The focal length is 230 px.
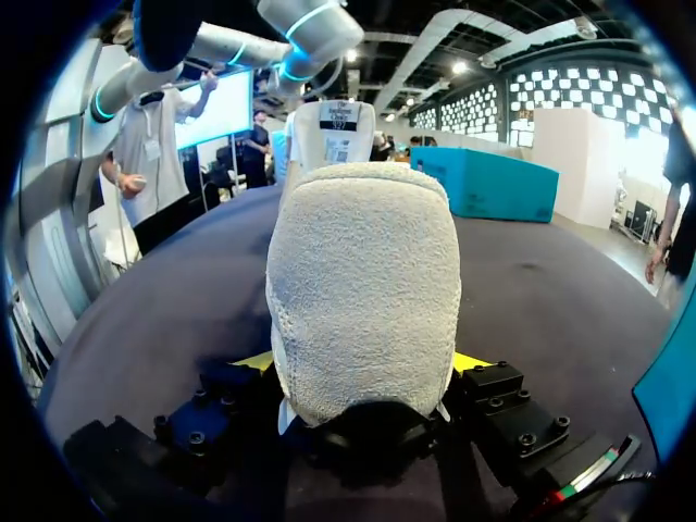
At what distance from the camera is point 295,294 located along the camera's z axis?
0.07 m

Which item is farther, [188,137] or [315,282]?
[188,137]

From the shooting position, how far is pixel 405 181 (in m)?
0.07

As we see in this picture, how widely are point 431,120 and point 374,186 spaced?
769.9 cm

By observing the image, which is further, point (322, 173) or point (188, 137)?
point (188, 137)

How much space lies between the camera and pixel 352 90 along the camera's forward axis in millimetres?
5521

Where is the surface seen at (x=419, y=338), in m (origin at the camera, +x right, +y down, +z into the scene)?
(0.018, 0.023, 0.070)

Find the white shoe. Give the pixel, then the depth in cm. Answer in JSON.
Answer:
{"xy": [364, 283], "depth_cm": 7.1}

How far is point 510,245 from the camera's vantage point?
1.007 feet

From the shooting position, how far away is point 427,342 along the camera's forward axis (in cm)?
7.0

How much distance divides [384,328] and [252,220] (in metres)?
0.45

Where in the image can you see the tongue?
[332,121]

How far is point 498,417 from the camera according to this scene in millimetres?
53

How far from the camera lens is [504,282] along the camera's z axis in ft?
0.72

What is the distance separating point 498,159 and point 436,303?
437mm

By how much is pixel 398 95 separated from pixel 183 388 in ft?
27.23

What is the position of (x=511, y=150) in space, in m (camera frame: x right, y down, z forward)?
(3.816, -2.993, 4.413)

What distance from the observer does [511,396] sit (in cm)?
6.3

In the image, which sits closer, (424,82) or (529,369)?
(529,369)
